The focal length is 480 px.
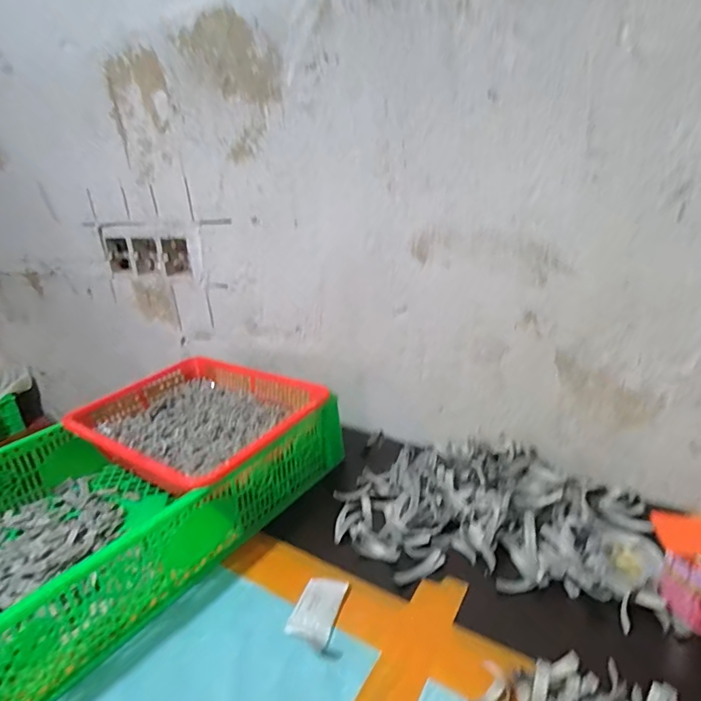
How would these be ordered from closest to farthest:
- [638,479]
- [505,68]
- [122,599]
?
[122,599] < [505,68] < [638,479]

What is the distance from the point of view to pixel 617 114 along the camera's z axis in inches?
17.93

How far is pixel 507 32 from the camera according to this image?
48.0 centimetres

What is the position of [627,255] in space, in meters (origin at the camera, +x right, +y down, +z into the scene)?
(0.280, -0.096, 0.491)

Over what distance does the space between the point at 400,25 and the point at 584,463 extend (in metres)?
0.54

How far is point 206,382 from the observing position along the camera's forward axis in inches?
29.79

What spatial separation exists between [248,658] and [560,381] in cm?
43.1

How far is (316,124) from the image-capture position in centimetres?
62.3

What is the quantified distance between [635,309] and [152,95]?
0.73 m

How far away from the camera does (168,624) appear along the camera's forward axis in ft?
1.47

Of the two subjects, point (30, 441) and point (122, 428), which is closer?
point (30, 441)

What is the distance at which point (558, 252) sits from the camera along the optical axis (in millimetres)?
525

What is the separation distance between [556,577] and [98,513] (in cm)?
50.7

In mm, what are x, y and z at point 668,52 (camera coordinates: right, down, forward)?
(276, -259, 421)

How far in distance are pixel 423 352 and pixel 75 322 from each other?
906mm

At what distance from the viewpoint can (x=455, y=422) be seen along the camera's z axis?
665 mm

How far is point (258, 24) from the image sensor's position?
2.034 ft

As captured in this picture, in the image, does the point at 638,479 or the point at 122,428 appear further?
the point at 122,428

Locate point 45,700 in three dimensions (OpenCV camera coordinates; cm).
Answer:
(-24.4, 28.0, 38.8)

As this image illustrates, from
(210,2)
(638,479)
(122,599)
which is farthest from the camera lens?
(210,2)

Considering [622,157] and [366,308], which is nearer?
[622,157]

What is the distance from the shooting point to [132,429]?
67.5 centimetres

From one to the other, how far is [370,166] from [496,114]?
0.518 feet
